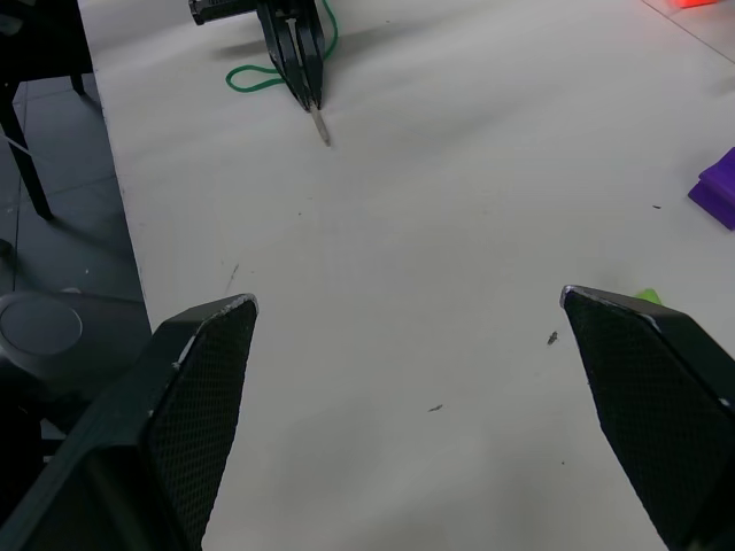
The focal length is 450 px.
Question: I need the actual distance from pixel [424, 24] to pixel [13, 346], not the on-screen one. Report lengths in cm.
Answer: 39.2 cm

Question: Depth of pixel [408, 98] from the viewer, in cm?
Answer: 29.3 cm

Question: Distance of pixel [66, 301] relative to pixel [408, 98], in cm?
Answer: 31.6 cm

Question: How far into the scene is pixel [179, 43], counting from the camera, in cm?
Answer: 34.0 cm

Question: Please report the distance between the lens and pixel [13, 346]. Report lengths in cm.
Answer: 32.8 cm

